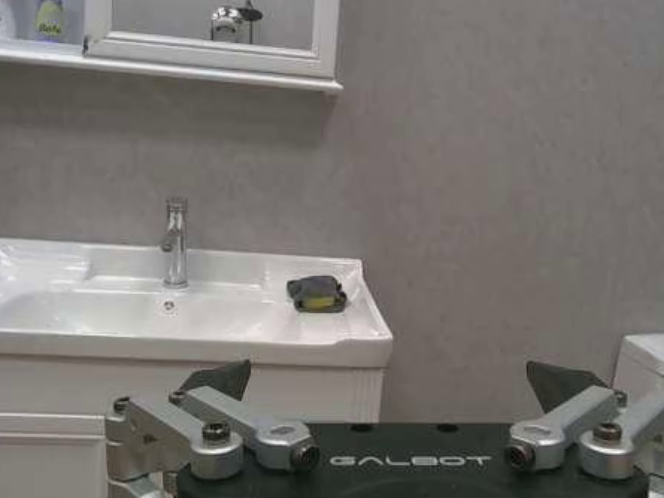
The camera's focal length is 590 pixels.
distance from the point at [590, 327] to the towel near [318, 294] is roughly 0.66 metres
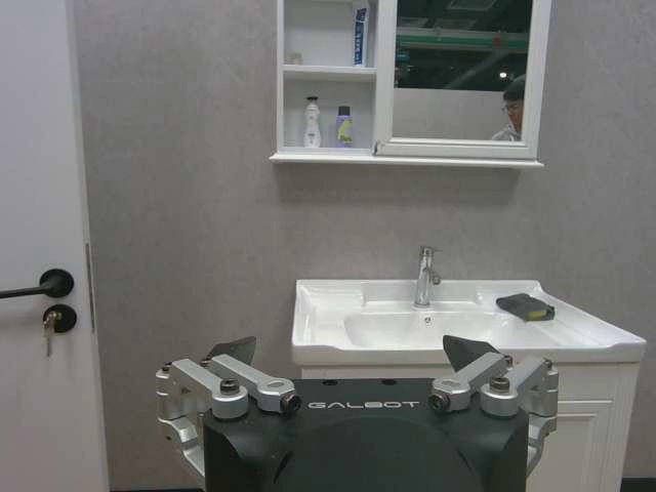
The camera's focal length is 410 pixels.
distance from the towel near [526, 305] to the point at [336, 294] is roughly 0.53 metres
